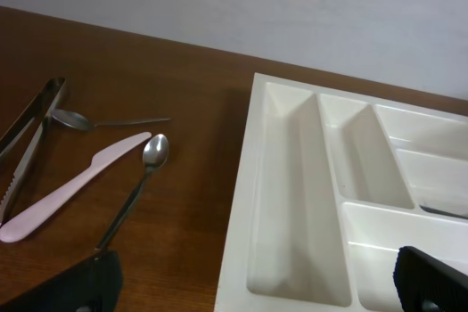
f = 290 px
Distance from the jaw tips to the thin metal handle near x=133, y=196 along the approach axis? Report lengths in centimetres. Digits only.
16.4
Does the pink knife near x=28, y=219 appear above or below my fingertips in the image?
above
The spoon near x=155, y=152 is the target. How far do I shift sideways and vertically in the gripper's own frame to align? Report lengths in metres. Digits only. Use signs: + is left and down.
[+0.111, +0.055]
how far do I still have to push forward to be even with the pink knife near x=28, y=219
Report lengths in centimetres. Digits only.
11.8
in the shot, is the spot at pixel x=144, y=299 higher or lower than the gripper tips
lower
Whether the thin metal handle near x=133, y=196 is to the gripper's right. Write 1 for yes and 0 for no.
0
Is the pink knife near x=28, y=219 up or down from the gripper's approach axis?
down
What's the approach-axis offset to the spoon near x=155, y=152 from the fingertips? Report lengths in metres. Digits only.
0.209
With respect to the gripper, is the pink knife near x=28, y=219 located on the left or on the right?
left
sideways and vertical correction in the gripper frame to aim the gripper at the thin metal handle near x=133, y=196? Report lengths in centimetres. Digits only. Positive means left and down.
[+12.2, +8.1]
